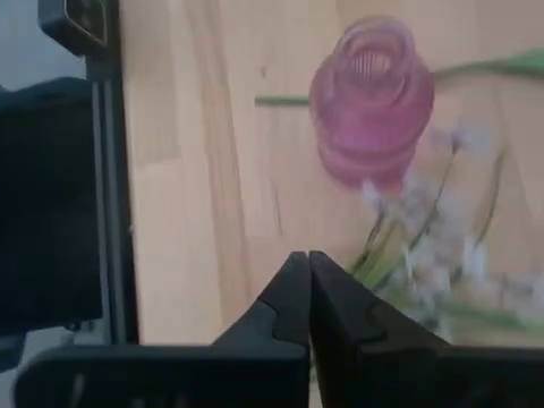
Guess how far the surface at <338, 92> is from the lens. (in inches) The camera depth at the surface at <338, 92> is 5.9 inches.
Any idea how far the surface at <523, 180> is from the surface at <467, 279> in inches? Measured in 3D, the distance from the surface at <523, 180> to the surface at <467, 279> is 2.8 inches.
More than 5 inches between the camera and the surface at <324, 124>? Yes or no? Yes
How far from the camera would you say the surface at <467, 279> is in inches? The surface at <467, 279> appears at a camera distance of 9.1 inches.
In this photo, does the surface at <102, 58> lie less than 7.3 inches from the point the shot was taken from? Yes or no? No
